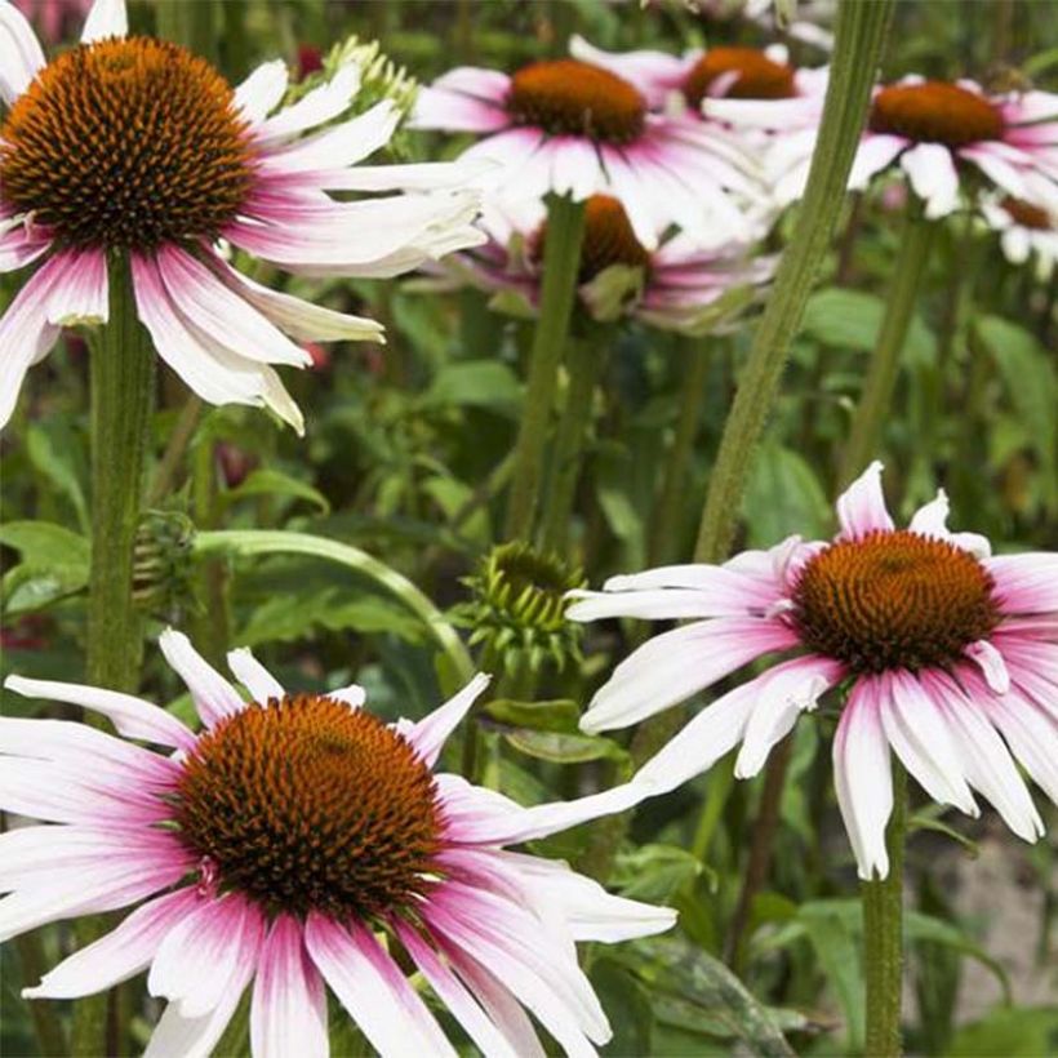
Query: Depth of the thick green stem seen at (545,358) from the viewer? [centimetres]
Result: 72.9
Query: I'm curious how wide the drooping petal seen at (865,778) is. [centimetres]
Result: 0.9
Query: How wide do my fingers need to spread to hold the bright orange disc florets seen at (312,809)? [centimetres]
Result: 3.2
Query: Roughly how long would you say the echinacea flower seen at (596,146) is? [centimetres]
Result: 8.1
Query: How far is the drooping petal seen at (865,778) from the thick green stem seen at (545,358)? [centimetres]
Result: 23.8
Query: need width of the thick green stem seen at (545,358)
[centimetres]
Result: 0.7
